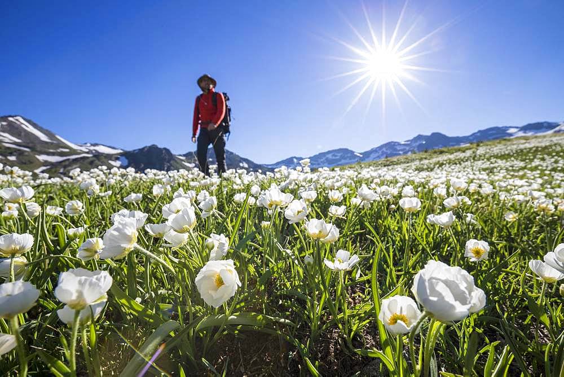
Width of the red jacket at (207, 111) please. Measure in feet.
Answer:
approx. 1.5 ft
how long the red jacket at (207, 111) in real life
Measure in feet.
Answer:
approx. 2.5 ft
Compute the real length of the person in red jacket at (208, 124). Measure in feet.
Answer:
approx. 4.9 ft
